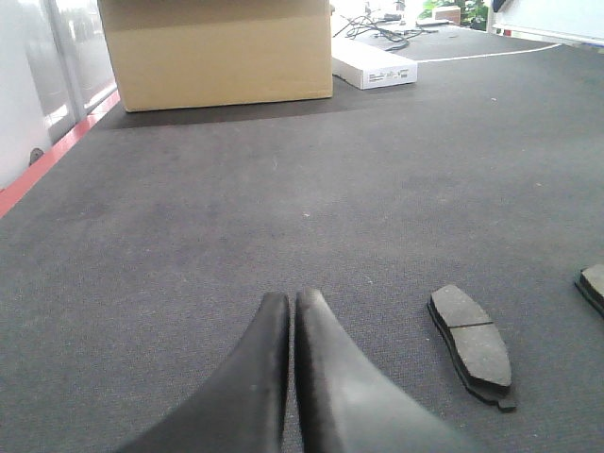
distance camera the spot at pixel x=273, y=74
99.6 centimetres.
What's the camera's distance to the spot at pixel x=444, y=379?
31.2 centimetres.
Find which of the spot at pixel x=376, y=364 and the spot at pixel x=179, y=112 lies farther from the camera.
The spot at pixel x=179, y=112.
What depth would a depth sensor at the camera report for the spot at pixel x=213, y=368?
33.5 centimetres.
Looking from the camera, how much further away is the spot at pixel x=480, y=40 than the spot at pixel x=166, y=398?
132.0 centimetres.
